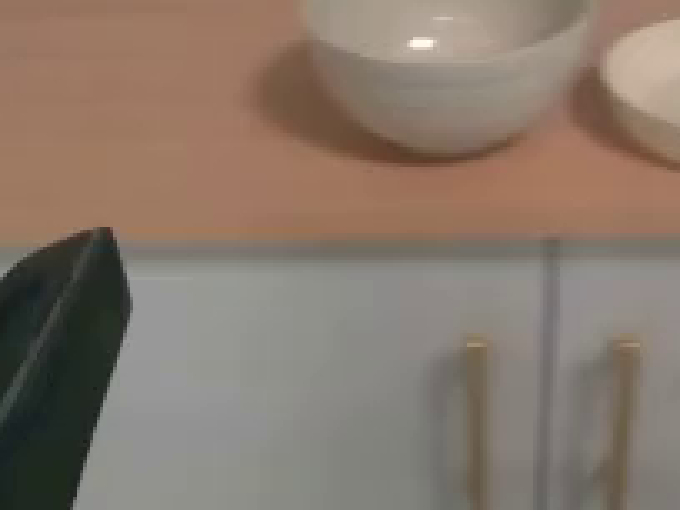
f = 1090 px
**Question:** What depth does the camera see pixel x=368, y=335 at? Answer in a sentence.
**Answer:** From the lens, pixel x=368, y=335 is about 0.554 m away.

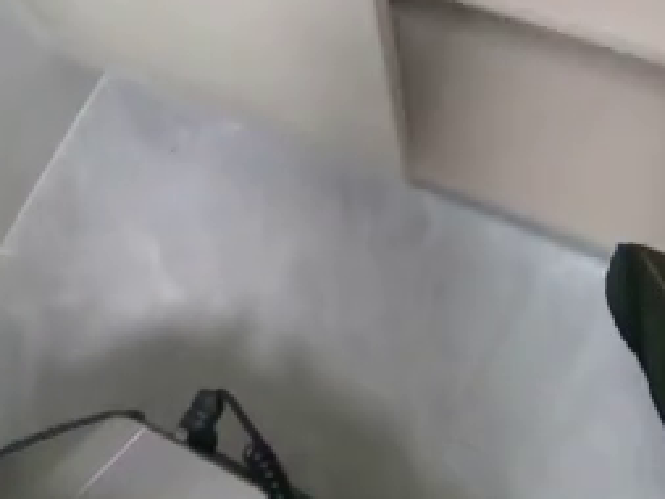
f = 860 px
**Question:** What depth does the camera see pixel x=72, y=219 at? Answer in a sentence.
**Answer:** From the lens, pixel x=72, y=219 is about 0.954 m away.

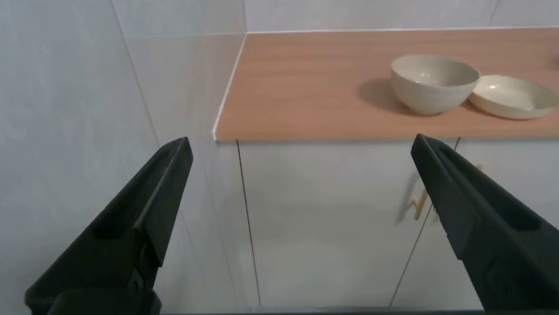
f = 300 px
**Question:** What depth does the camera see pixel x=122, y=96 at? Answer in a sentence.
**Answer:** From the lens, pixel x=122, y=96 is about 0.225 m away.

